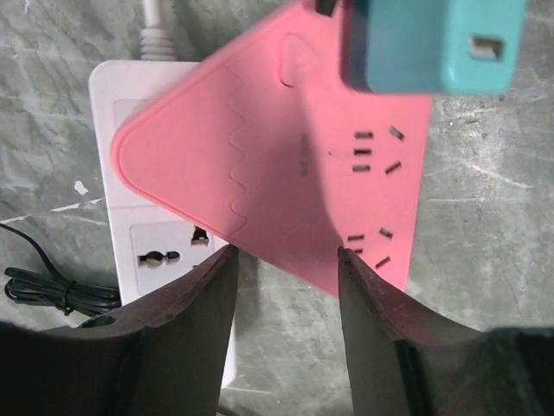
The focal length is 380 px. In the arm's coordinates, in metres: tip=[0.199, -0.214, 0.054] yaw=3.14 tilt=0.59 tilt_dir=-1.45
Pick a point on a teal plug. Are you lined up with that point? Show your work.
Teal plug: at (429, 45)
Where the gripper would land: (287, 254)
Gap right in the image ~ 0.040 m
Gap up in the image ~ 0.073 m
Image right, in the arm's axes = (cos(yaw), sin(yaw)) = (cos(3.14), sin(3.14)) = (-1.000, 0.002)
Image up, in the arm's axes = (-sin(yaw), cos(yaw)) = (-0.002, -1.000)
Move = gap right * image right + gap up * image up = 0.040 * (-1.000, 0.002) + 0.073 * (-0.002, -1.000) = (-0.040, -0.073) m
Target = tip + move = (0.199, -0.214) + (-0.040, -0.073) = (0.159, -0.287) m
Distance to move = sqrt((-0.040)**2 + (-0.073)**2) = 0.083 m
Lined up (within 0.02 m)? 0.083 >= 0.02, so no
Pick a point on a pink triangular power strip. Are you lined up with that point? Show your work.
Pink triangular power strip: at (277, 155)
Where the gripper would land: (287, 254)
Gap right in the image ~ -0.003 m
Gap up in the image ~ 0.040 m
Image right, in the arm's axes = (cos(yaw), sin(yaw)) = (cos(3.14), sin(3.14)) = (-1.000, 0.002)
Image up, in the arm's axes = (-sin(yaw), cos(yaw)) = (-0.002, -1.000)
Move = gap right * image right + gap up * image up = -0.003 * (-1.000, 0.002) + 0.040 * (-0.002, -1.000) = (0.003, -0.040) m
Target = tip + move = (0.199, -0.214) + (0.003, -0.040) = (0.202, -0.254) m
Distance to move = sqrt(0.003**2 + (-0.040)**2) = 0.040 m
Lined up (within 0.02 m)? 0.040 >= 0.02, so no
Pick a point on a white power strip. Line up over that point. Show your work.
White power strip: at (149, 233)
Where the gripper would land: (287, 254)
Gap right in the image ~ -0.059 m
Gap up in the image ~ 0.005 m
Image right, in the arm's axes = (cos(yaw), sin(yaw)) = (cos(3.14), sin(3.14)) = (-1.000, 0.002)
Image up, in the arm's axes = (-sin(yaw), cos(yaw)) = (-0.002, -1.000)
Move = gap right * image right + gap up * image up = -0.059 * (-1.000, 0.002) + 0.005 * (-0.002, -1.000) = (0.059, -0.005) m
Target = tip + move = (0.199, -0.214) + (0.059, -0.005) = (0.258, -0.219) m
Distance to move = sqrt(0.059**2 + (-0.005)**2) = 0.059 m
Lined up before moving (within 0.02 m)? 0.059 >= 0.02, so no
